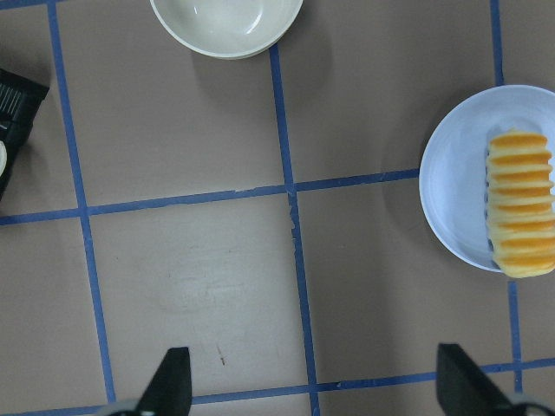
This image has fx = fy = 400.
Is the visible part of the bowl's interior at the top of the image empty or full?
It appears empty.

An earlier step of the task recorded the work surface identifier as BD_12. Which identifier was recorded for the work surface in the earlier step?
The identifier recorded for the work surface was BD_12.

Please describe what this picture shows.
The picture shows a surface marked with a grid of blue lines, on which there are a white plate holding a ridged yellow and cream item resembling bread, part of a white bowl, and part of a black object, with dark gripper fingers at the lower edge.

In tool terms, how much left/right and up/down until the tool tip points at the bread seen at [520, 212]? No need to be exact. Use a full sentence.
In the wrist camera view, aligning the jaws with the bread seen at [520, 212] takes a move of 9 inches to the right and 1 inch up.

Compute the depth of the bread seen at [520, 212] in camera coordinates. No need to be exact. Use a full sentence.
In camera coordinates, the bread seen at [520, 212] has a depth of 16 inches.

